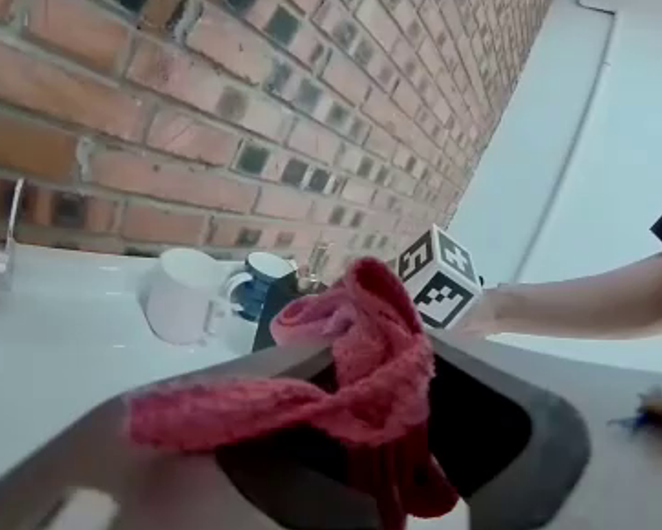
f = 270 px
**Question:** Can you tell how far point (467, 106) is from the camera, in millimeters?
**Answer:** 709 mm from the camera.

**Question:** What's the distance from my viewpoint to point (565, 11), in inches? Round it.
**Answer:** The depth is 25 in.

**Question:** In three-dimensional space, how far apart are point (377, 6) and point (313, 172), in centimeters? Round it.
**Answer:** The distance is about 32 cm.

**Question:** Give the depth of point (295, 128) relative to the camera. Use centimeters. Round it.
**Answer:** 41 cm.

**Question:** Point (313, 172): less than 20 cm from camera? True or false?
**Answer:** False

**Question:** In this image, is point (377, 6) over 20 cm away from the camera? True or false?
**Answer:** True

